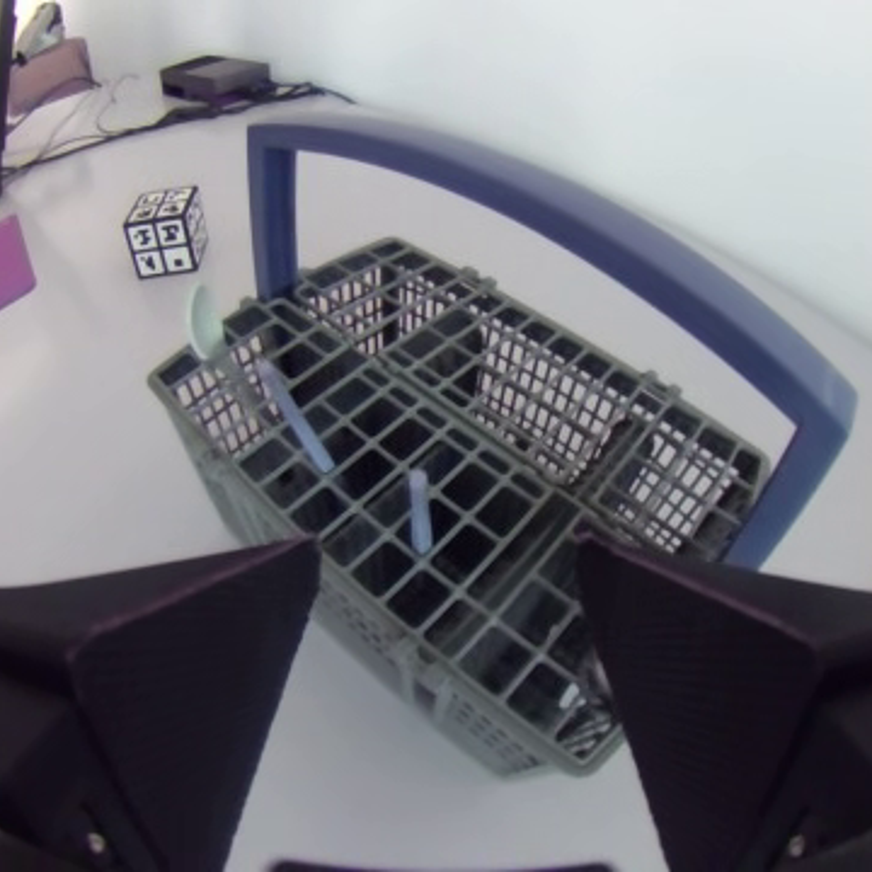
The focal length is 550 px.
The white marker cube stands 0.061 m high.
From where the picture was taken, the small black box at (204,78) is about 0.754 m away.
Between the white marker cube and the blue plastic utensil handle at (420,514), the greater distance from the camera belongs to the white marker cube.
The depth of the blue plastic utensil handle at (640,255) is 0.110 m.
